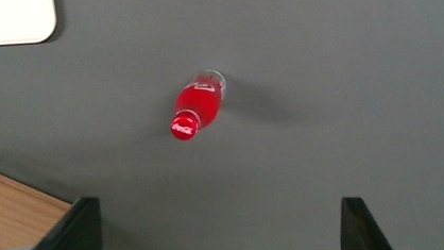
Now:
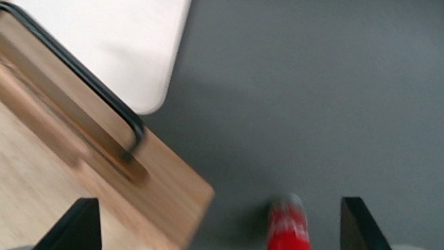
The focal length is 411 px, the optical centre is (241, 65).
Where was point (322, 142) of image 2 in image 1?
[215, 8]
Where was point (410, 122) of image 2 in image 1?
out of view
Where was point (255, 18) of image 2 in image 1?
out of view
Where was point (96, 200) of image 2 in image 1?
on the gripper
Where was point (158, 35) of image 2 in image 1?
out of view
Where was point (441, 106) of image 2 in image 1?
out of view
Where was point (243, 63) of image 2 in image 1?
out of view
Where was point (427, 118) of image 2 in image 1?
out of view
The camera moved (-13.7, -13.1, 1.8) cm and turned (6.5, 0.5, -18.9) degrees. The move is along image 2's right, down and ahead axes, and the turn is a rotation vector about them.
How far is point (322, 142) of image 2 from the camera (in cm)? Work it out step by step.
Same point in image 1: (215, 8)
Lens distortion: small
Without the rotation = (215, 8) rotated by (-6.5, -0.5, 18.9) degrees = (224, 48)
Shift in x = 224 - 322 = -98 px
Pixels from centre = 224 - 241 = -17 px
Depth = (focal length × move right - pixels from centre × move ahead) / shift = (411 × (-13.7) - (-17) × 1.8) / (-98) = (-5630.7 - (-30.6)) / (-98) = -5600.1 / (-98) = 57.1 cm
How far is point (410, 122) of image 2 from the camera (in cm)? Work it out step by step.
Same point in image 1: out of view, so can't triangulate
Depth ≈ 56.1 cm
